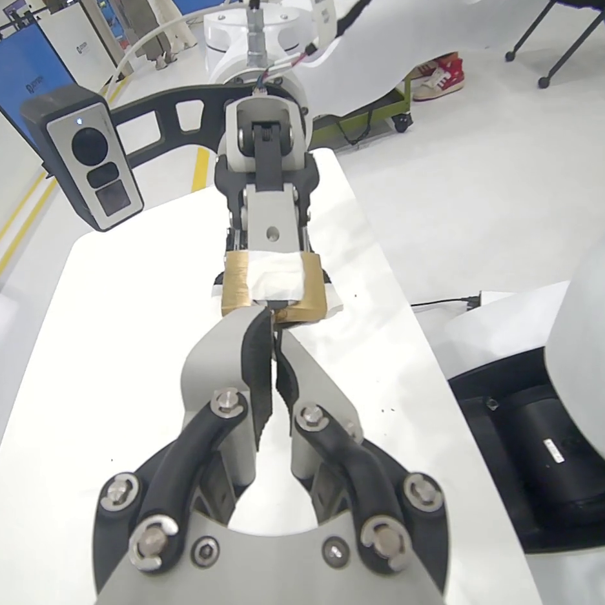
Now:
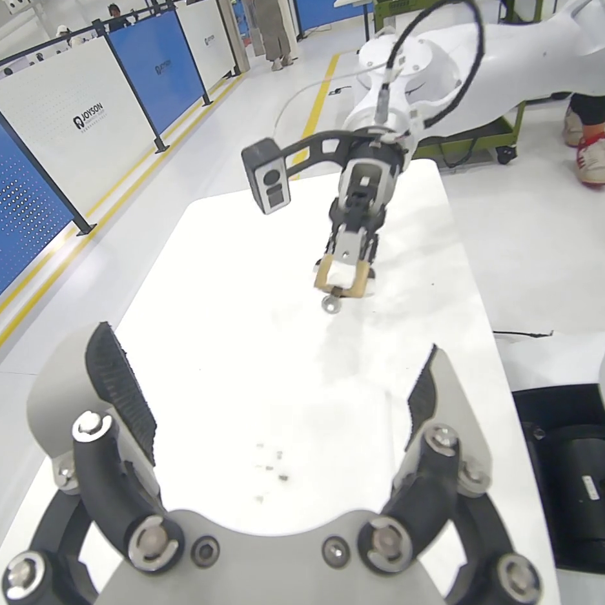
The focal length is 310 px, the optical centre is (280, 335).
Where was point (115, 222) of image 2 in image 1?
[16, 264]
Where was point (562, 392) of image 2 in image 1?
[507, 363]
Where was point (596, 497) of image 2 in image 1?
[561, 459]
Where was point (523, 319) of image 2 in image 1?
[452, 285]
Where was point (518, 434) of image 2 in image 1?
[480, 463]
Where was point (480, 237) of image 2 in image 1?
[395, 210]
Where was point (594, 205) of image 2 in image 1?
[493, 156]
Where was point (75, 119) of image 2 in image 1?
out of view
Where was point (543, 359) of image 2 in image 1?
[481, 332]
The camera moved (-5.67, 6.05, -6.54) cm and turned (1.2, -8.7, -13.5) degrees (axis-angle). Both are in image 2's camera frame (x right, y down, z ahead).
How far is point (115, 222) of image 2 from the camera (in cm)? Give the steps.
Match in image 1: (16, 264)
Lens distortion: too large to triangulate
Depth by eye ≈ 236.0 cm
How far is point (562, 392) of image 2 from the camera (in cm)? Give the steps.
Match in image 1: (507, 363)
Lens distortion: too large to triangulate
Depth by eye ≈ 54.1 cm
